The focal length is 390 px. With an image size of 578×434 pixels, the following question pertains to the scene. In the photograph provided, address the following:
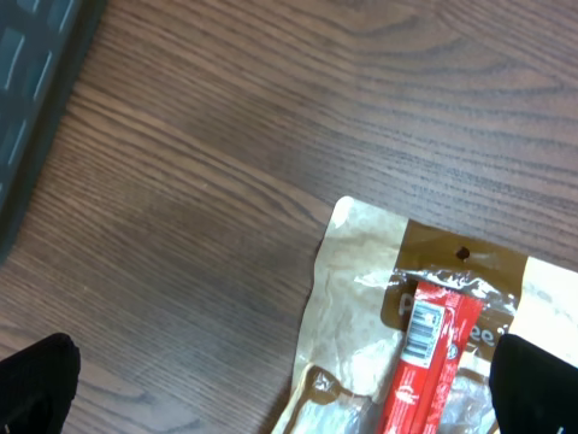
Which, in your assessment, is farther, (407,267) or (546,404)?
(407,267)

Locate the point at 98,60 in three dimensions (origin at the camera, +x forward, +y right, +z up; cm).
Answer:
(23.9, -11.9, 9.7)

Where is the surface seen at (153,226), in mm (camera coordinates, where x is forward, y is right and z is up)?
(244, -85, -6)

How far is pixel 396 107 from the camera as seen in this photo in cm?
23.4

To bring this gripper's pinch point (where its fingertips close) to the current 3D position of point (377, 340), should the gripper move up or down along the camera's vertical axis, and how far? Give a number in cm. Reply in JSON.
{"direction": "down", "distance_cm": 3.9}

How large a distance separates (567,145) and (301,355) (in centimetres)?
20.2

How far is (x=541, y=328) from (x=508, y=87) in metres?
0.14

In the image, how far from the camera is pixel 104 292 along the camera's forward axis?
9.75 inches

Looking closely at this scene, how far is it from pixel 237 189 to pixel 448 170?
0.13 meters

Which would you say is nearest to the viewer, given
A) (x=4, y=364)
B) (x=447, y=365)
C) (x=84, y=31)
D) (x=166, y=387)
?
(x=4, y=364)

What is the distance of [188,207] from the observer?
0.24 m

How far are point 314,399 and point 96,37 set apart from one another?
26.1 cm

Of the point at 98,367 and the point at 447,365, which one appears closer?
the point at 447,365

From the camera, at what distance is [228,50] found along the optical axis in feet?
0.77

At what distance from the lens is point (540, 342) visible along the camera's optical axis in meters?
0.22

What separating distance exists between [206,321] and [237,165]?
100 millimetres

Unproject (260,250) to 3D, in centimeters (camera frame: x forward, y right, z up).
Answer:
(24.2, -1.8, -2.0)

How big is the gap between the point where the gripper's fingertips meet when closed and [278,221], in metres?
0.15

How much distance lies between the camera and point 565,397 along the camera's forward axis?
6.7cm

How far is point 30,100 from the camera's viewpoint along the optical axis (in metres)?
0.19

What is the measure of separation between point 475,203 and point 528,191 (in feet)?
0.10

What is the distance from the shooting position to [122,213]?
0.24m

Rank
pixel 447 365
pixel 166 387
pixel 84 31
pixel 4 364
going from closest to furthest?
1. pixel 4 364
2. pixel 447 365
3. pixel 84 31
4. pixel 166 387

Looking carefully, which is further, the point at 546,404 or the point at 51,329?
the point at 51,329

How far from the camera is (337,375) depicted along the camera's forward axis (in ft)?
0.79

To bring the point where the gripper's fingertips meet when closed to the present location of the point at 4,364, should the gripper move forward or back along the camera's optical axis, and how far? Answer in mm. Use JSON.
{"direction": "back", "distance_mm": 24}

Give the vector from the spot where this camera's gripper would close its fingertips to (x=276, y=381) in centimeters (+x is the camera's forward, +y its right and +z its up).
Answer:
(15.2, -0.5, -7.0)
